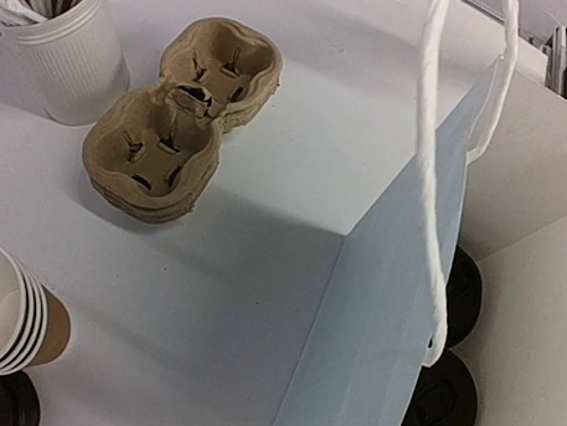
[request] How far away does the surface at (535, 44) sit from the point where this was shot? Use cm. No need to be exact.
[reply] 60cm.
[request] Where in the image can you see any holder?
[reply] (75, 52)
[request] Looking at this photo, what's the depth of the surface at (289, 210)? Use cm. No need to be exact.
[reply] 41cm.
